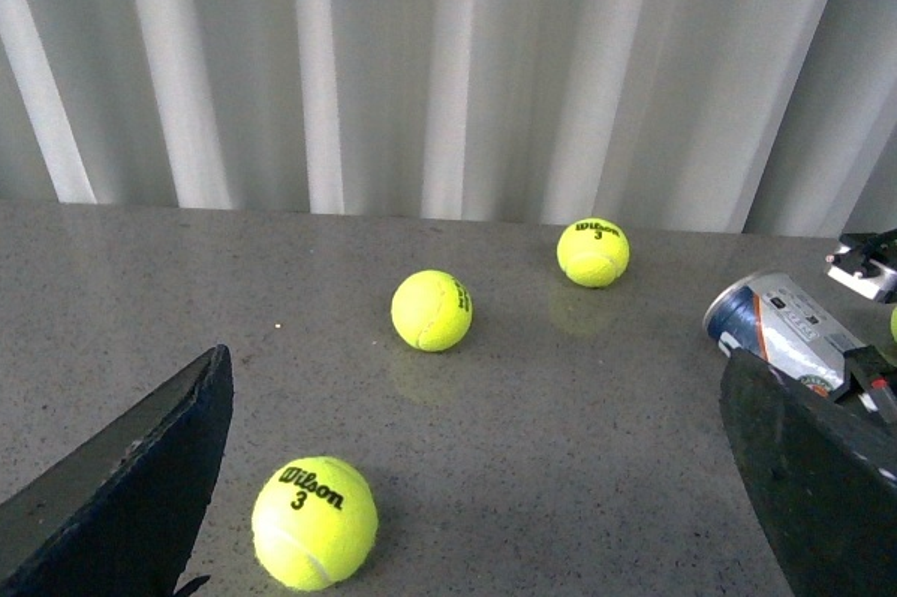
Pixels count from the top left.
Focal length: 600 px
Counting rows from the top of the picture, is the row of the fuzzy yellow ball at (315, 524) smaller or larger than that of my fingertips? larger
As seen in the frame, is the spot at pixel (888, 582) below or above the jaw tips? below
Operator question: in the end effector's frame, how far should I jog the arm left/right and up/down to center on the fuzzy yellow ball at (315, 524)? left 6.0 cm, down 20.3 cm
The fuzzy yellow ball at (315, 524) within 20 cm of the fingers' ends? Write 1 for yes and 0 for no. 0
